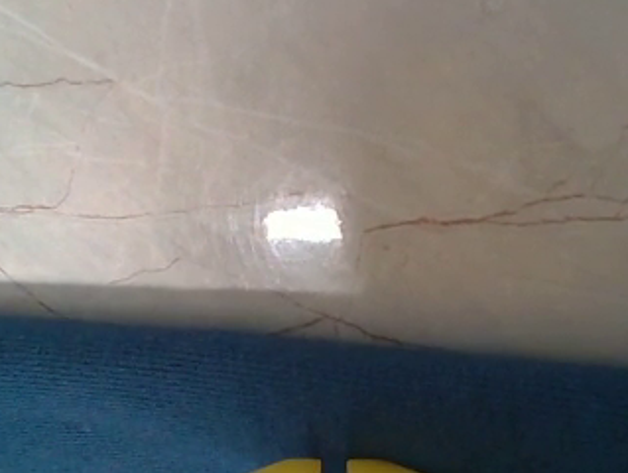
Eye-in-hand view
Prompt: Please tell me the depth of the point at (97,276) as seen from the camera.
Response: ~10.3 cm

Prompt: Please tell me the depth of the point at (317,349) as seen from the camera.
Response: ~9.4 cm

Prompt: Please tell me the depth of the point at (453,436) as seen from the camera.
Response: ~9.2 cm

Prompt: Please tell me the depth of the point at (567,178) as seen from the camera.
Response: ~7.0 cm

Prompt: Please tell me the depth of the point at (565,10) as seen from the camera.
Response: ~6.2 cm

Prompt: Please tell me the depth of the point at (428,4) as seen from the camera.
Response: ~6.5 cm

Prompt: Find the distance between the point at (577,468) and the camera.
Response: ~8.8 cm

